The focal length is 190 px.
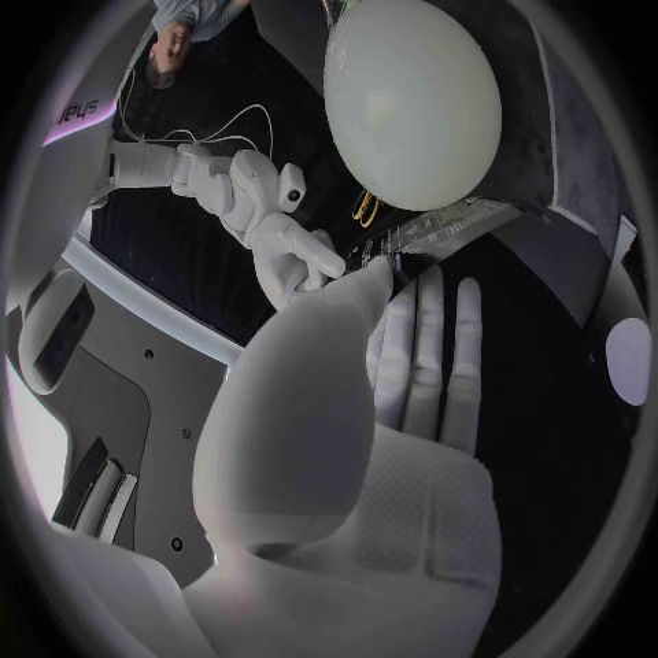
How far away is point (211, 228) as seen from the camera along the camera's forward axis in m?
0.909

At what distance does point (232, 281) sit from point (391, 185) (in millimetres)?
1281

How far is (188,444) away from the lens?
3.303 ft

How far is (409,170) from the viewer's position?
11.0 centimetres

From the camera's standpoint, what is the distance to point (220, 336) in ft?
4.798

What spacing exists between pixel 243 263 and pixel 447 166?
1.198 metres

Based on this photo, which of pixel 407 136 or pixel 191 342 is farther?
pixel 191 342

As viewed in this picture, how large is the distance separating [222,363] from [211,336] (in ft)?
0.706

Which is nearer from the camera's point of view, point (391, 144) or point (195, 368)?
point (391, 144)

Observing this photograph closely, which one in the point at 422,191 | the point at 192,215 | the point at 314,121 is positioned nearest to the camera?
the point at 422,191

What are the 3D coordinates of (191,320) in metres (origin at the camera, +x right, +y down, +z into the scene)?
(-1.204, -0.068, 1.332)

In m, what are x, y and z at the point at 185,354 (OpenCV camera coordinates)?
(-1.184, 0.160, 1.236)

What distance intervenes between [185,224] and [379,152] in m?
1.276

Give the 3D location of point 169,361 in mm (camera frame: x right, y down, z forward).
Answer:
(-1273, 198, 1125)

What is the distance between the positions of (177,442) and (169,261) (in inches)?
41.11

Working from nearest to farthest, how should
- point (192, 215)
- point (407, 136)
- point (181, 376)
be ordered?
point (407, 136) < point (192, 215) < point (181, 376)

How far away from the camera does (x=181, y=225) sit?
0.869 m

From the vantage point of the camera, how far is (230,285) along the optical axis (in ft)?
3.880

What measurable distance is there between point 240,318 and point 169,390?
2.412 feet

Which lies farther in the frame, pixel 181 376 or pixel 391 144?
pixel 181 376

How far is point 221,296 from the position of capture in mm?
1243

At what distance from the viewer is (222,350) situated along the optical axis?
1.445 meters

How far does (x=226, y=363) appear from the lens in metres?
1.433
